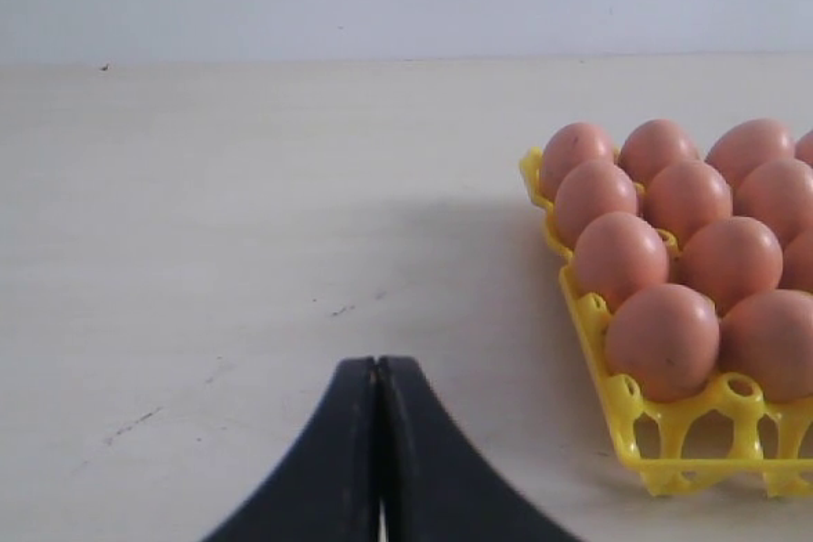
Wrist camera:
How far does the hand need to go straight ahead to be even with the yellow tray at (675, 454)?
12.2 cm
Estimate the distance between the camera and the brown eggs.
27.1 cm
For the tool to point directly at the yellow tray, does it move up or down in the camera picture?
Down
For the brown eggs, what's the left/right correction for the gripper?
11.5 cm to the right
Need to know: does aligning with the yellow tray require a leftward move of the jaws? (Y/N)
N
